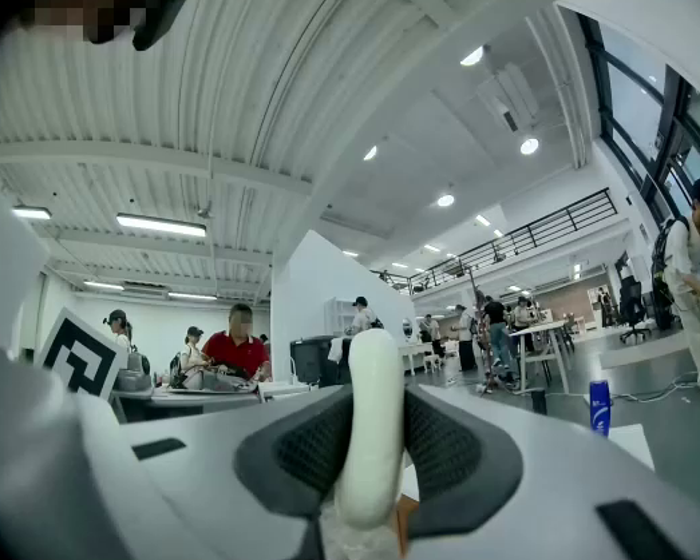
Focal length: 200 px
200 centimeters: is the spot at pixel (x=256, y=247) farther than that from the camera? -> yes
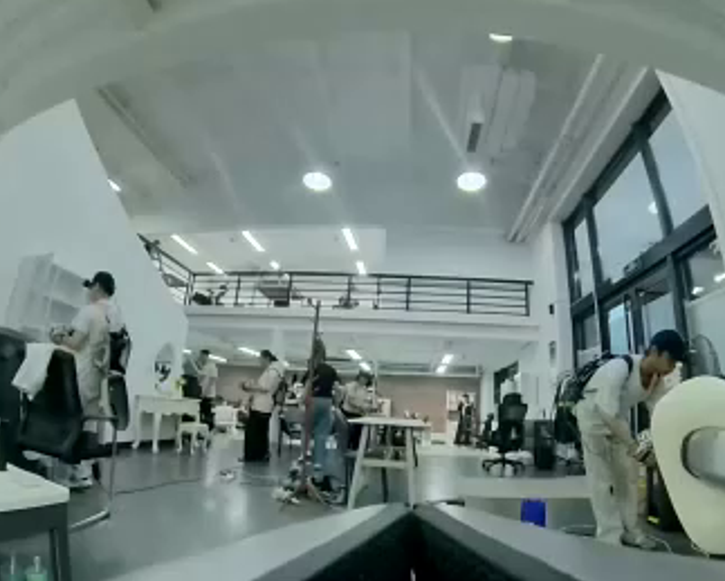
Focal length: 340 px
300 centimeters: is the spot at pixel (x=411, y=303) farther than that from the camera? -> yes
